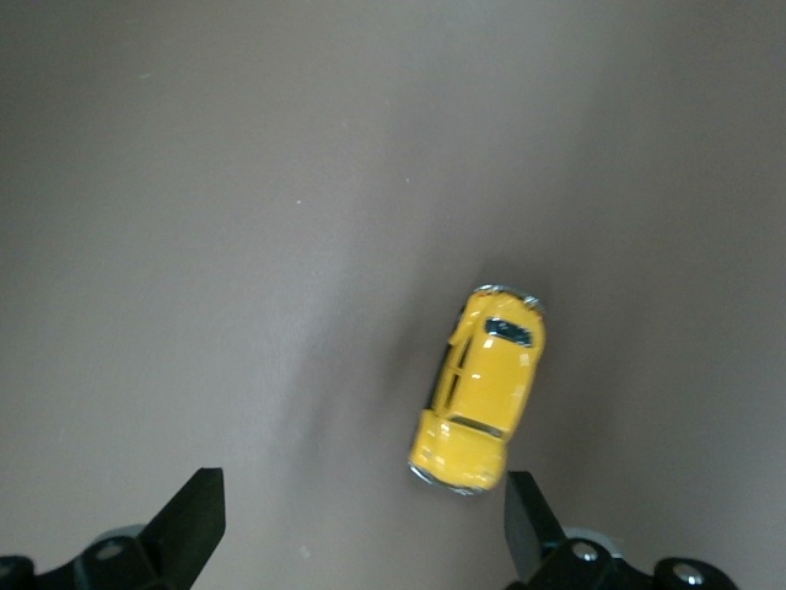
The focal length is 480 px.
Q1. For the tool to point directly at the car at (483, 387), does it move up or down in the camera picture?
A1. Up.

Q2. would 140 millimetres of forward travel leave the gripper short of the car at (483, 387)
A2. No.

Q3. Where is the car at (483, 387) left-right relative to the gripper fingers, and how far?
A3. 53 millimetres to the right.

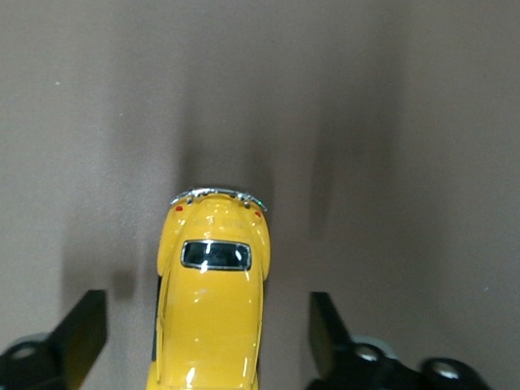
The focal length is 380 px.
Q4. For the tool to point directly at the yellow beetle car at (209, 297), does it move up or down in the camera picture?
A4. Up.

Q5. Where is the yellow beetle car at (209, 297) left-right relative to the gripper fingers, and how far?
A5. 2 millimetres to the right.

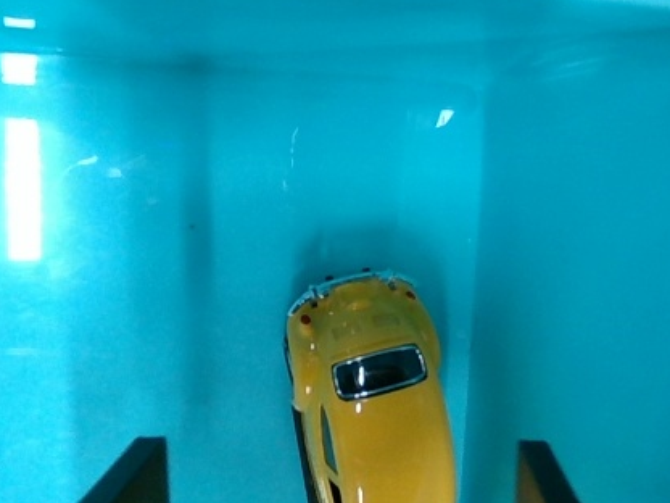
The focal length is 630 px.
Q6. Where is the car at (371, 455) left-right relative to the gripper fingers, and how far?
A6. 7 millimetres to the right.

